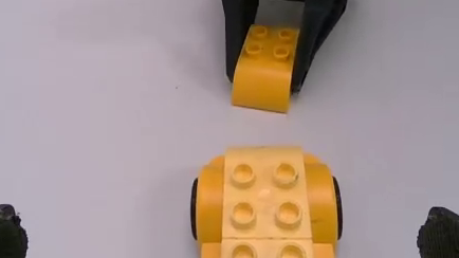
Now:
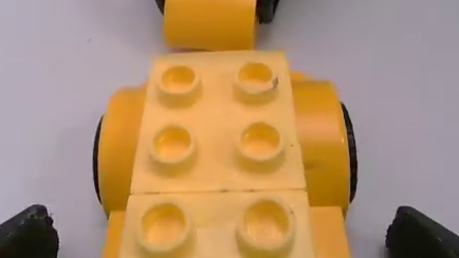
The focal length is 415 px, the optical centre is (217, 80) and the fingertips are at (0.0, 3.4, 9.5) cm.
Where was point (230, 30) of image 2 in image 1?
[273, 97]
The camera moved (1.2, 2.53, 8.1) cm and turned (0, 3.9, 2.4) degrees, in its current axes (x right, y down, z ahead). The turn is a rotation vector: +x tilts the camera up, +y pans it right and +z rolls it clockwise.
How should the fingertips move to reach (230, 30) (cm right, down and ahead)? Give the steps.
Match in image 1: (273, 97)
Lens distortion: small
With the camera's turn undone = (273, 97) rotated by (0, -3.9, -2.4) degrees = (245, 95)
Parallax in y = 95 - 30 = 65 px
Pixels from centre = 95 - 80 = 15 px
Depth = (focal length · move down - pixels from centre · move ahead) / parallax = (415 · 2.53 - 15 · 8.1) / 65 = (1049.95 - 121.5) / 65 = 928.45 / 65 = 14.3 cm
Right of the camera = (x - centre x) · depth / focal length = (230 - 217) · 14.3 / 415 = 0.4 cm
Down from the camera = (y - centre y) · depth / focal length = (30 - 80) · 14.3 / 415 = -1.7 cm
Offset = (right, down, depth) - fingertips = (0.4, -1.7, 14.3) - (0.0, 3.4, 9.5) = (0.4, -5.1, 4.8) cm
Between the fingers? no
